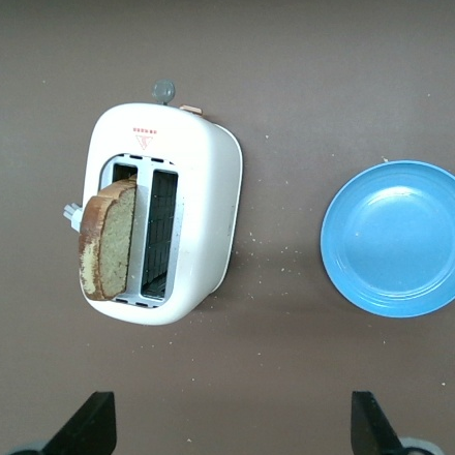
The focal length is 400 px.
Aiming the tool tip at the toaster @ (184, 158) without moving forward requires 6.1 centimeters to the left and 12.8 centimeters up.
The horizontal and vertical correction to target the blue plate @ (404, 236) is 19.6 centimeters to the right and 4.7 centimeters up.
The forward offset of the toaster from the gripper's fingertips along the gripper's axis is 22.6 centimeters.
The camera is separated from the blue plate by 51.4 centimeters.
